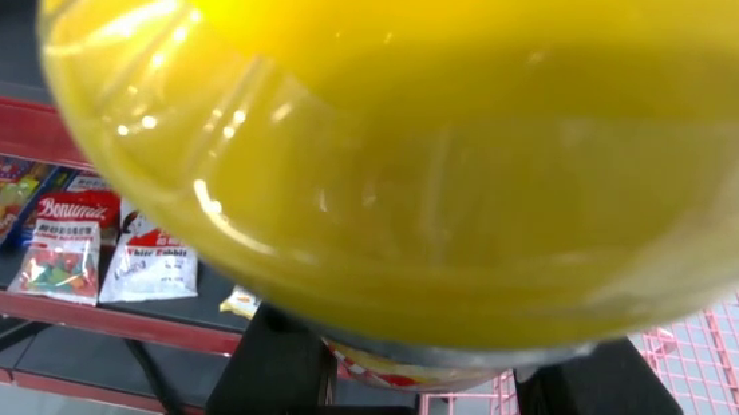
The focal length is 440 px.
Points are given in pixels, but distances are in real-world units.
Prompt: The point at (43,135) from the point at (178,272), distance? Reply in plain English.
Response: The Euclidean distance from the point at (43,135) to the point at (178,272) measures 15.3 inches.

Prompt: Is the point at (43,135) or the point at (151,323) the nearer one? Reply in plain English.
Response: Between the point at (151,323) and the point at (43,135), the nearer to the camera turns out to be the point at (43,135).

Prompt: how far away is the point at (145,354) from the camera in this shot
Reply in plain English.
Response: The scene depth at the point at (145,354) is 37.7 inches.

